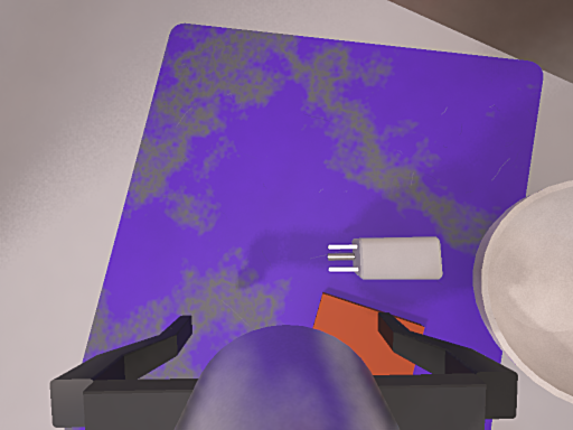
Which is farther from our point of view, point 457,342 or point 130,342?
point 130,342

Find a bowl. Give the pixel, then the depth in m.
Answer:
[532, 286], 0.150 m

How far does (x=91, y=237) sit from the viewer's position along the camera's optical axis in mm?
192

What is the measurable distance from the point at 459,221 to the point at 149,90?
0.242 meters

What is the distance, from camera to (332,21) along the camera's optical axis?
18.6 cm

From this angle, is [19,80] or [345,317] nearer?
[345,317]

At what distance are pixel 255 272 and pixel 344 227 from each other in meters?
0.067

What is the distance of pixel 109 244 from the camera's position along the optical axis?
19.0 cm

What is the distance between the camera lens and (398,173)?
170 millimetres

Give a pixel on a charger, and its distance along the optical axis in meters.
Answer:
(392,258), 0.134 meters

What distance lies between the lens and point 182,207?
18.5cm

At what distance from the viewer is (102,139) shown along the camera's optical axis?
19.9 centimetres

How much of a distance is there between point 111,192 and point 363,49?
213 millimetres

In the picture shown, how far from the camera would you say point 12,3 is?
0.732 ft

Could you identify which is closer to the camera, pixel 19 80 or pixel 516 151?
pixel 516 151

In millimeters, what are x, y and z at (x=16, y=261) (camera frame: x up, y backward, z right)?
(-36, -197, -209)

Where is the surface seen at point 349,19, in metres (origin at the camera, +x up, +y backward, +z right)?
(0.142, -0.185, 0.046)

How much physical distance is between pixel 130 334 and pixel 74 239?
84 mm

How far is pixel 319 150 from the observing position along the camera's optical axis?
0.582ft
